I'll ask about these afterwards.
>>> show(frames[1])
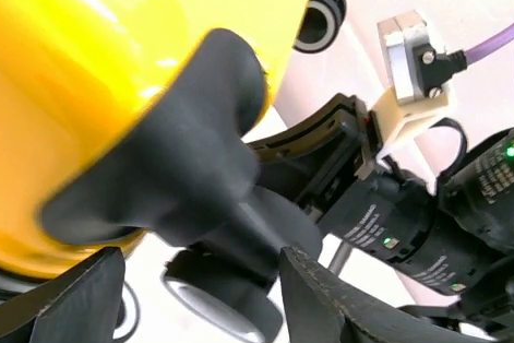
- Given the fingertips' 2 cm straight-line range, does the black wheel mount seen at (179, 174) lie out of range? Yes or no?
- Yes
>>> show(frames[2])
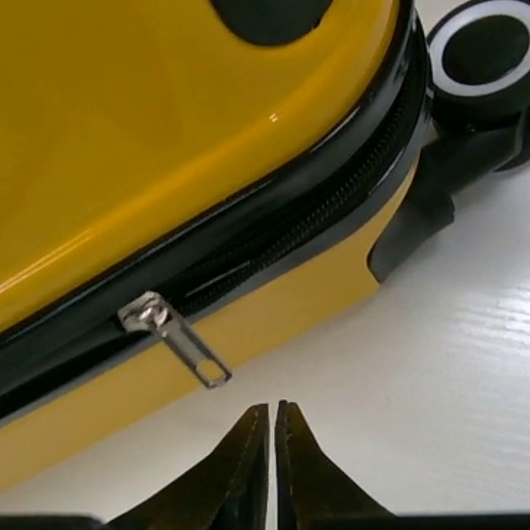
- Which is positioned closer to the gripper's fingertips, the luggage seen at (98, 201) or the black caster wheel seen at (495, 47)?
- The luggage
